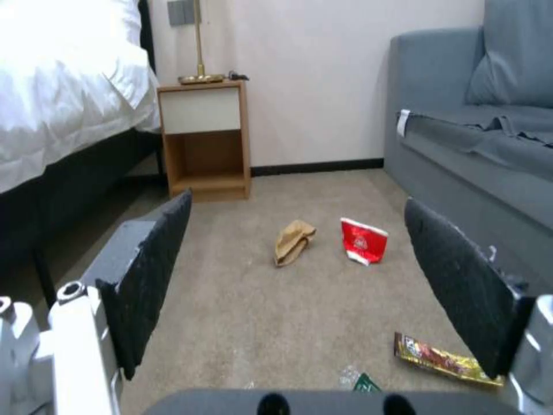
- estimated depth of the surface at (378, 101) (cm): 167
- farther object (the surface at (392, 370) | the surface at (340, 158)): surface at (340, 158)
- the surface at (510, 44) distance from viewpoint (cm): 126
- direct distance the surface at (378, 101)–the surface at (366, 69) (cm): 16
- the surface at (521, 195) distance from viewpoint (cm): 71
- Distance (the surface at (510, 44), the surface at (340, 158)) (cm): 88
